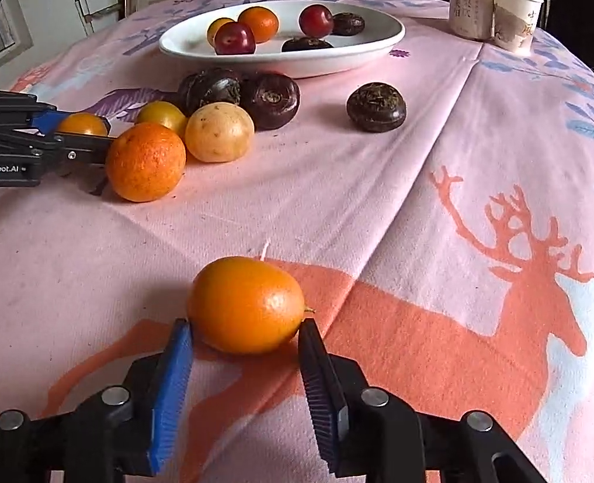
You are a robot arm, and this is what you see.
Input: Quick one: depth of the small oval kumquat at column 247, row 305?
(A) 111 mm
(B) 68 mm
Output: A
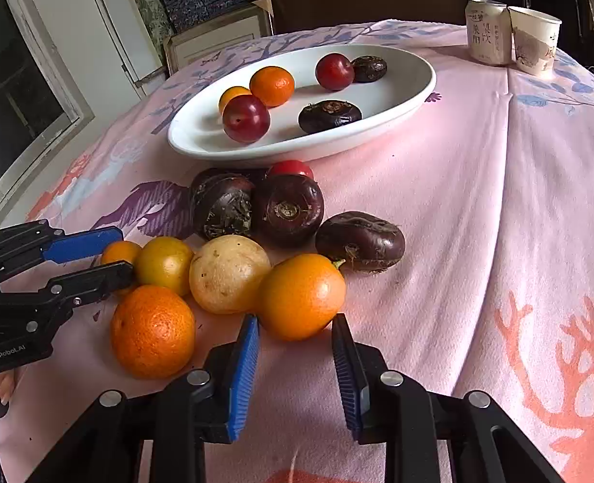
Input: Quick one: depth of the drink can at column 488, row 37?
(A) 246 mm
(B) 123 mm
(C) 61 mm
(D) 493 mm
Output: A
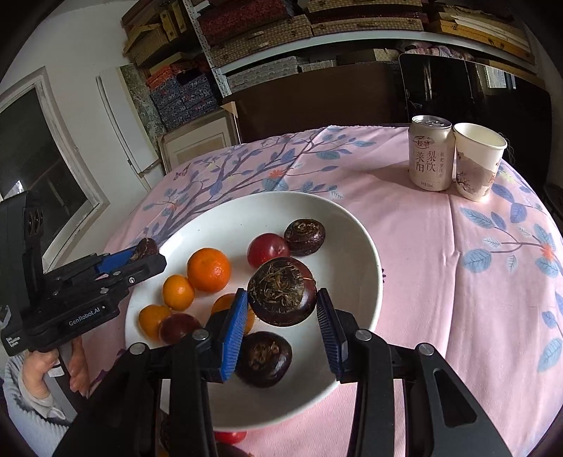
Input: Quick one: depth of the drink can at column 431, row 158?
(A) 121 mm
(B) 200 mm
Output: B
